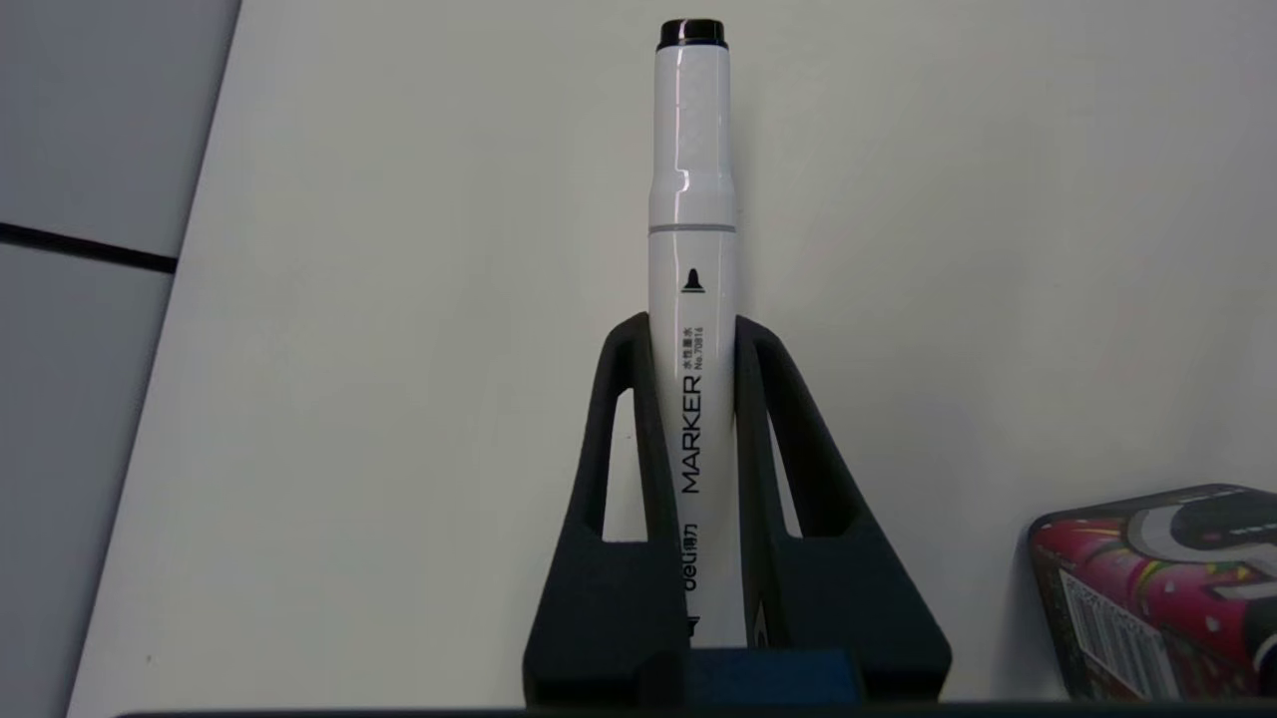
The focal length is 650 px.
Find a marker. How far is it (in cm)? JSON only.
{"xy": [691, 250], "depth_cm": 11.7}
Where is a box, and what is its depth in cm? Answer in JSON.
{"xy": [1163, 597], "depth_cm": 9.0}
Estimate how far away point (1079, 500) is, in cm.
13.7
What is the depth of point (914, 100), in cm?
14.8
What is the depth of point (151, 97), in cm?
17.9
